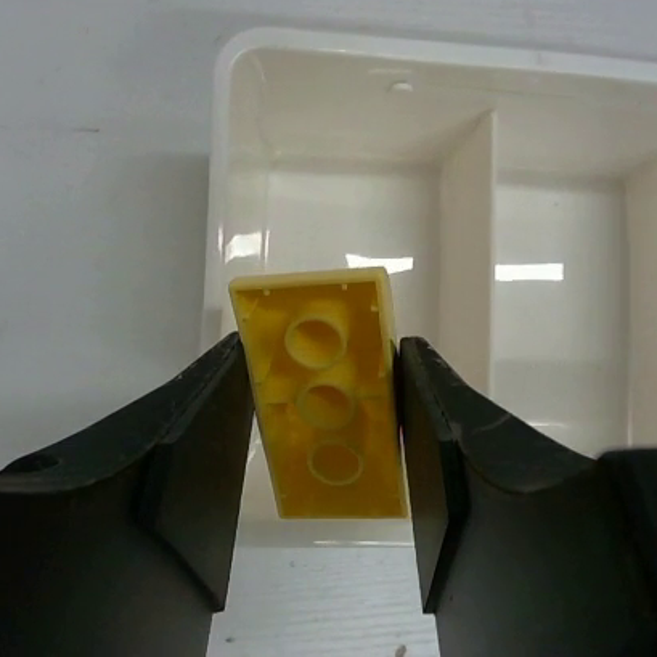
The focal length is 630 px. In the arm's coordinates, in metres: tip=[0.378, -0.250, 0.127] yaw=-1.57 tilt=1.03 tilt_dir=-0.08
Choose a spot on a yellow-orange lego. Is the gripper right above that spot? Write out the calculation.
Yellow-orange lego: pixel (317, 331)
Going straight down, the gripper lands at: (337, 349)
Error right in the picture ≈ -0.005 m
Error up in the picture ≈ 0.004 m
Picture right, in the arm's axes = (cos(yaw), sin(yaw)) = (cos(-1.57), sin(-1.57)) = (0.001, -1.000)
Picture up, in the arm's axes = (-sin(yaw), cos(yaw)) = (1.000, 0.001)
Move = error right * picture right + error up * picture up = -0.005 * (0.001, -1.000) + 0.004 * (1.000, 0.001) = (0.004, 0.005) m
Target = tip + move = (0.378, -0.250) + (0.004, 0.005) = (0.382, -0.245) m
Length of the move = sqrt(0.004^2 + 0.005^2) = 0.006 m
Lined up (within 0.02 m)? 0.006 < 0.02, so yes
